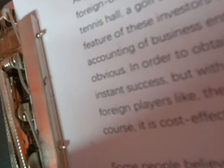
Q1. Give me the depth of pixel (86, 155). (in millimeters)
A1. Around 96 millimeters.

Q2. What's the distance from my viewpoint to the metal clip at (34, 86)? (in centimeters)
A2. Around 9.9 centimeters.

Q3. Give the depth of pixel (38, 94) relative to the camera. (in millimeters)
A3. Around 98 millimeters.

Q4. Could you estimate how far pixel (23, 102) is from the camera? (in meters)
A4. Around 0.104 meters.

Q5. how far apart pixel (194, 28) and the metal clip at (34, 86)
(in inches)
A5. Around 2.7 inches.

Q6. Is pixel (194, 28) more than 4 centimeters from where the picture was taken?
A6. Yes.

